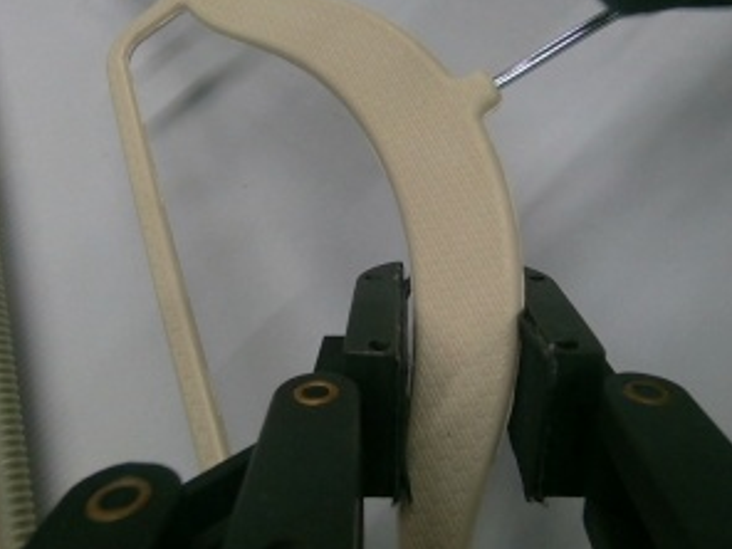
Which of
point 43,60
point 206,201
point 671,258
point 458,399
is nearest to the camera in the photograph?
point 458,399

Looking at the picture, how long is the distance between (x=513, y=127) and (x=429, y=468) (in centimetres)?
9.7

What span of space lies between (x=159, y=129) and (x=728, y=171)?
0.153m

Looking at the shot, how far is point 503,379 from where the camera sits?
0.074 meters

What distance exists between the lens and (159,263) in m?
0.131

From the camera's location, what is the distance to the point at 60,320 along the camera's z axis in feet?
0.458

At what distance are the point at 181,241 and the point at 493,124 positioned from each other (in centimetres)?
8.7

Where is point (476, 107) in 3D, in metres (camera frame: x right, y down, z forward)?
(0.018, -0.027, 0.085)

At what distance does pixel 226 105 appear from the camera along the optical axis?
0.158m

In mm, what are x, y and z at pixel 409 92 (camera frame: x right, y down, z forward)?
(7, -30, 88)

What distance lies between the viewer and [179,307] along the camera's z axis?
12.6 centimetres

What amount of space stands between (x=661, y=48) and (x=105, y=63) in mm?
165

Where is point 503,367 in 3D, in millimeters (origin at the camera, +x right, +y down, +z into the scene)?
(19, 13, 74)

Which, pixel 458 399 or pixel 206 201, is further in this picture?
pixel 206 201

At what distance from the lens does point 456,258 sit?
0.079m

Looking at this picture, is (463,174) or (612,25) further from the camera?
(612,25)

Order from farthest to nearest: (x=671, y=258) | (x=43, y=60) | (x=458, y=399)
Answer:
(x=43, y=60), (x=671, y=258), (x=458, y=399)

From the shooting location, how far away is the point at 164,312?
0.412 feet

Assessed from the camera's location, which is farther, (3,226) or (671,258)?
(3,226)

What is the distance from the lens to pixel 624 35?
0.145m

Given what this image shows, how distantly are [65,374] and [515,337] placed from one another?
0.111 meters

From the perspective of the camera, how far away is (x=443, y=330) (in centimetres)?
7.7

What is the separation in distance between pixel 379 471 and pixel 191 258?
0.089 meters
